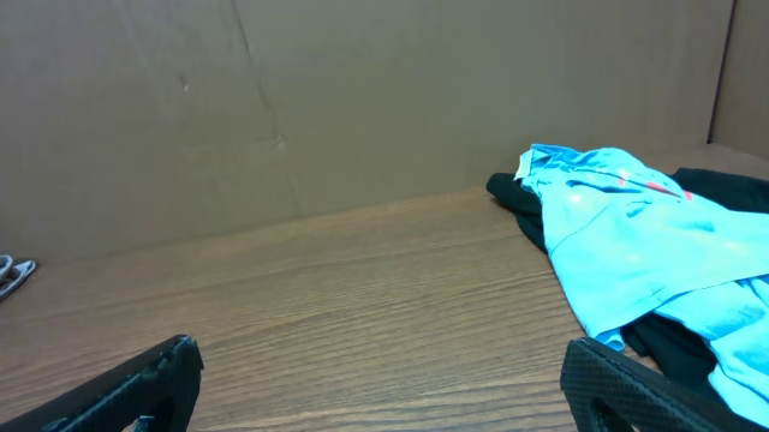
**Question:** What left-right shift would put the TCP in line with the light blue garment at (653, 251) in metres? Reply in plain English.
**Answer:** I'd say 0.233 m right.

**Question:** What's the camera depth reading for the light blue garment in metres? Reply in plain English.
**Answer:** I'd say 0.333 m.

